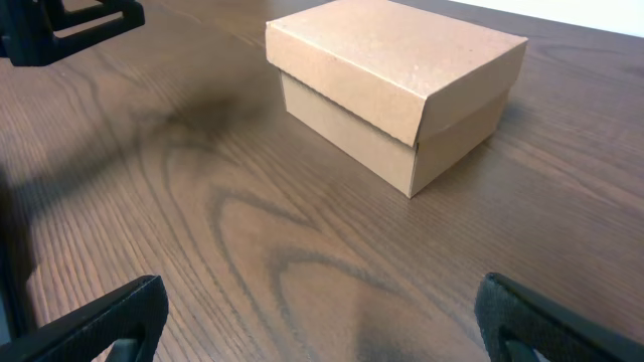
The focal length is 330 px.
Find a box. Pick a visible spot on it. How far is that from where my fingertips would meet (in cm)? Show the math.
Where the fingertips would meet: pixel (318, 299), depth ~ 9.5 cm
Box: pixel (398, 73), depth ~ 23.3 cm
Forward = object depth - fingertip depth = 23.3 - 9.5 = 13.8 cm
Right of the fingertips ~ 5.7 cm
Down from the fingertips ~ -11.0 cm
Straight-line distance = sqrt(forward**2 + right**2 + down**2) = sqrt(13.8**2 + 5.7**2 + (-11.0)**2) = 18.5 cm
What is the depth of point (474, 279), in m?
0.23
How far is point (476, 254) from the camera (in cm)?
24.4
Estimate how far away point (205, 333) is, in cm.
22.2
